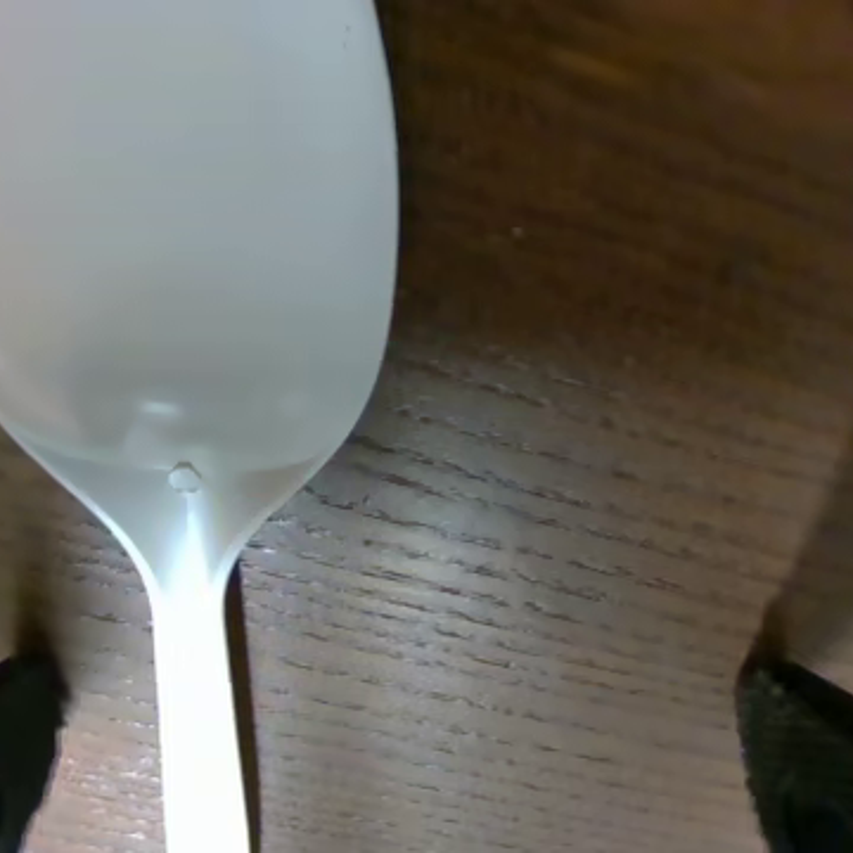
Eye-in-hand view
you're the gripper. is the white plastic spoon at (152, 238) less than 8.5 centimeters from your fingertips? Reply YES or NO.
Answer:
YES
